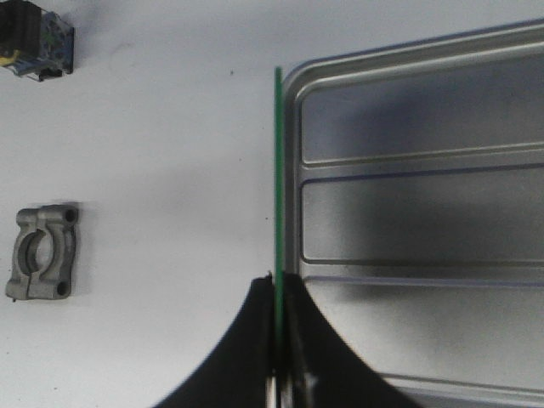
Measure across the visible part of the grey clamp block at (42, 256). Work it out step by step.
Real size ≈ 5.3 cm
Edge pixels: (37, 299), (49, 205)
Apparent size = √((49 − 37)² + (299 − 205)²) = 95 px
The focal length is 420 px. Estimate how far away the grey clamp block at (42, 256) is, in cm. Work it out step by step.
Distance from the camera = focal length × real size ÷ apparent size = 420 × 5.3 ÷ 95 = 23.4 cm
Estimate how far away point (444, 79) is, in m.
0.182
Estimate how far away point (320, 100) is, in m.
0.201
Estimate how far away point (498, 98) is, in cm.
17.3
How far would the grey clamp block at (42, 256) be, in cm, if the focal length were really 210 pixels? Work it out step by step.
Distance from the camera = focal length × real size ÷ apparent size = 210 × 5.3 ÷ 95 = 11.7 cm
